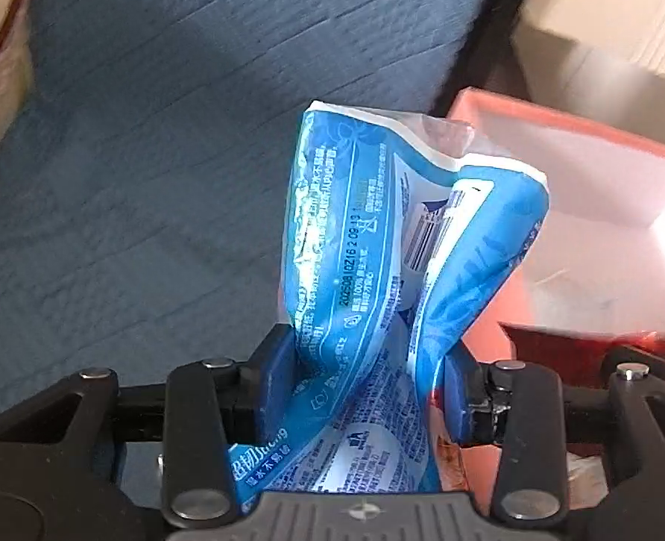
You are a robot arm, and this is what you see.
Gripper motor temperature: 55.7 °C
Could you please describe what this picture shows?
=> A black two-fingered gripper is holding a crinkled blue and white plastic package with printed text, above a dark blue textured surface and next to an open pinkish container.
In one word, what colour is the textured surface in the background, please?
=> Blue
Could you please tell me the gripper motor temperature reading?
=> The gripper motor temperature reads 55.7 °C.
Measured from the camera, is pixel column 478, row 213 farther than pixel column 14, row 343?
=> No.
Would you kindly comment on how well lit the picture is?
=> The picture is fairly well lit, with some bright glare on shiny areas.
